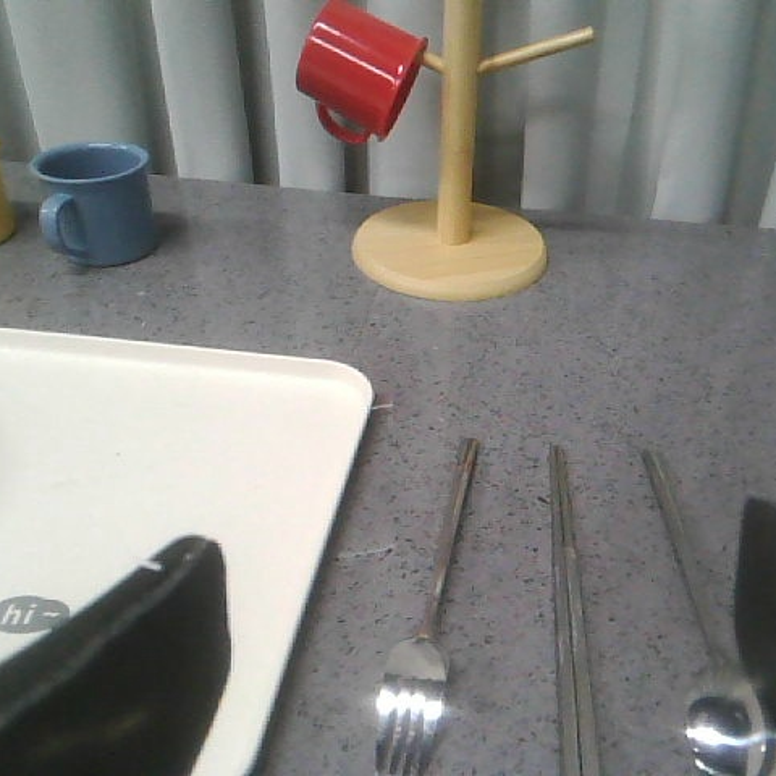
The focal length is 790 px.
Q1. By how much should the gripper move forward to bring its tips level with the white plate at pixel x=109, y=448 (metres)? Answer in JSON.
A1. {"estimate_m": 0.271}

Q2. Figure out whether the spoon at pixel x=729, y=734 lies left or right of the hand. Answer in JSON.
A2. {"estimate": "right"}

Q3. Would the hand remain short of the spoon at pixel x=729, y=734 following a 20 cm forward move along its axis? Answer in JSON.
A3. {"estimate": false}

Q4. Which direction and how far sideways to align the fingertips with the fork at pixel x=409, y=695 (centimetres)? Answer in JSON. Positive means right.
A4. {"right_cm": -2.8}

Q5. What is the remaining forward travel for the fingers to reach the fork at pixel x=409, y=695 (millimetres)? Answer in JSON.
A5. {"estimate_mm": 145}

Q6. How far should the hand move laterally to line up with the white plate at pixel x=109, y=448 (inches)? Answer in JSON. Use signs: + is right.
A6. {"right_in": -7.5}

